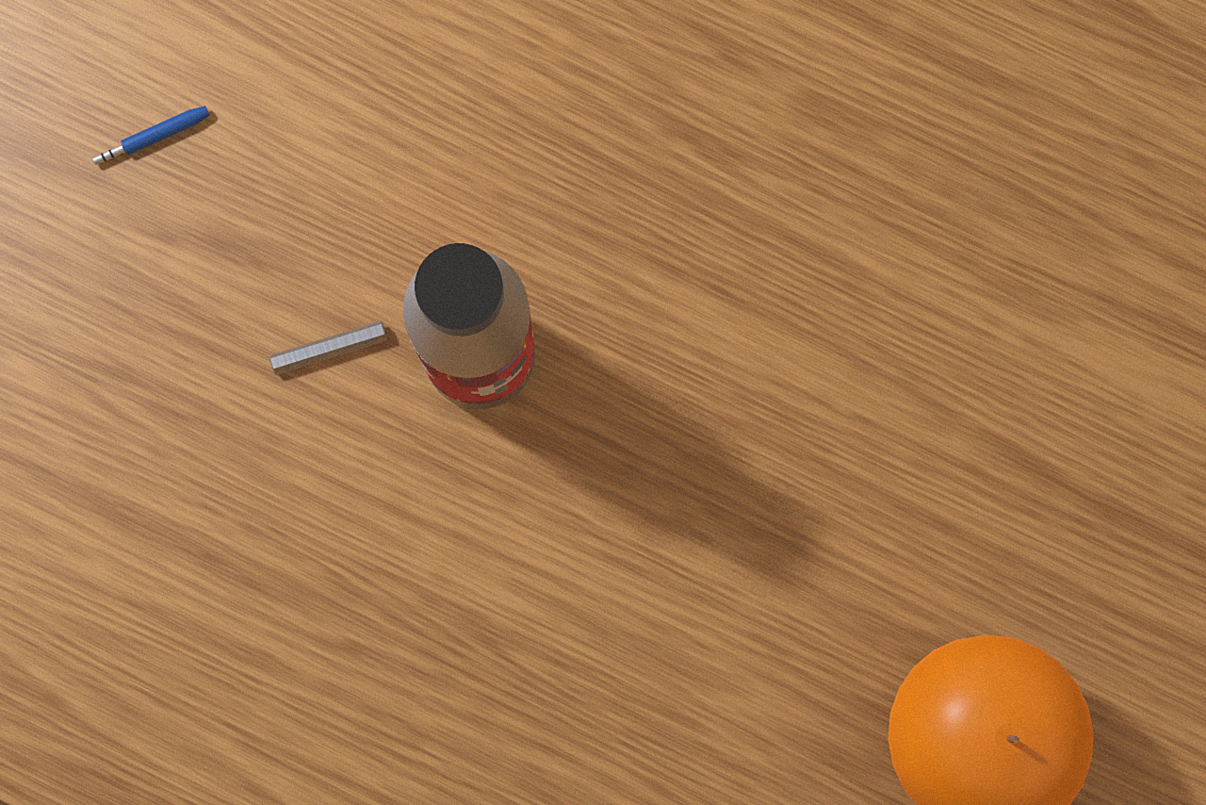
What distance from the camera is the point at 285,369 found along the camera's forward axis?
2.642 ft

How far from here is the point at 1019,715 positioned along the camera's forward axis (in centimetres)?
72.4

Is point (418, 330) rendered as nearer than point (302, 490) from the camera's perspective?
Yes

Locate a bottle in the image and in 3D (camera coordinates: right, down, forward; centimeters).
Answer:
(470, 325), at (-4.5, -2.6, 67.2)

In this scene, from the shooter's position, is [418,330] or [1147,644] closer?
[418,330]

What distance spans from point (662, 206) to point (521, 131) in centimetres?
6.7

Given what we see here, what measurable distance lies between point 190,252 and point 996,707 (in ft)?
1.213

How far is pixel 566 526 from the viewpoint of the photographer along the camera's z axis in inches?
31.59

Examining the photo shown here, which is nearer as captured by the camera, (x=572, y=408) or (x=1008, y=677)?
(x=1008, y=677)

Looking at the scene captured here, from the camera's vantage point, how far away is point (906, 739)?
74.1 cm

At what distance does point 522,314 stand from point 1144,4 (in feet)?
1.040

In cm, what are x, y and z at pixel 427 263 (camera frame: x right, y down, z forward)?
(-6.0, -4.7, 67.5)

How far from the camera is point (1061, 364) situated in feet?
2.670

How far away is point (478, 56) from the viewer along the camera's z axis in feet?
2.723

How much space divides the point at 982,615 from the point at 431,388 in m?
0.241

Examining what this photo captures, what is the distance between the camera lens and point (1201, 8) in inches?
32.92

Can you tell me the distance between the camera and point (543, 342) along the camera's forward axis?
0.813m

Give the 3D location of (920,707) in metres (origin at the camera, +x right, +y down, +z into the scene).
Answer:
(0.118, 0.113, 0.738)
